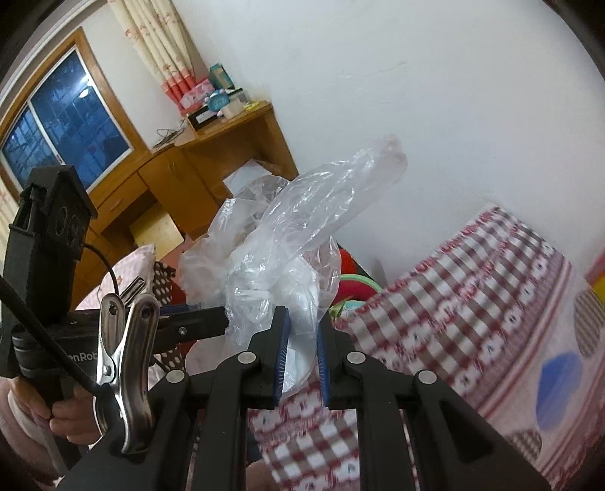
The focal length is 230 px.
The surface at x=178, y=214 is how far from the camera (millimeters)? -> Looks like 1557 millimeters.
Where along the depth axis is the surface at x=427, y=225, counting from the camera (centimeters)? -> I'd say 42.2 centimeters.
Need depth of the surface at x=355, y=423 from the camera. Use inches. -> Depth: 5.8 inches.
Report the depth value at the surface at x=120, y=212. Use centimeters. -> Estimated at 130.7 centimeters.
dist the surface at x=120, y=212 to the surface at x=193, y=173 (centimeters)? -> Approximately 72.9 centimeters.
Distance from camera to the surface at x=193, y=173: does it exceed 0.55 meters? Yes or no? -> Yes.
